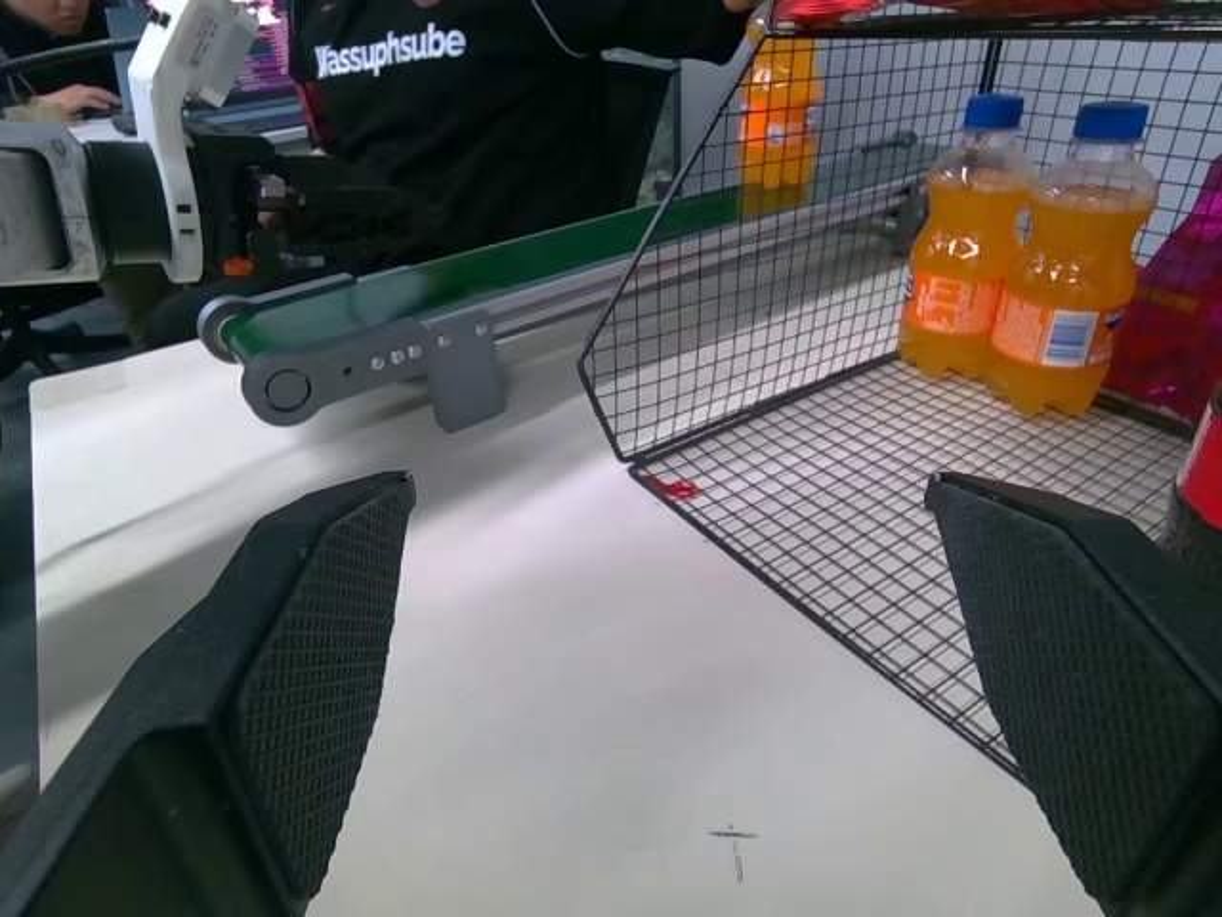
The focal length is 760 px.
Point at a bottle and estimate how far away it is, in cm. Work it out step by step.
Pixel: (965, 249)
Endpoints: (938, 376), (1000, 94)
Apparent span = √((1000 − 938)² + (376 − 94)²) = 289 px
Real span ≈ 15.7 cm
Distance from the camera = focal length × real span / apparent span = 760 × 15.7 / 289 = 41.3 cm
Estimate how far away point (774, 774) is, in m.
0.24
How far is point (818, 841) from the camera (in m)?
0.22
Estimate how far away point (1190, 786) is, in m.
0.06
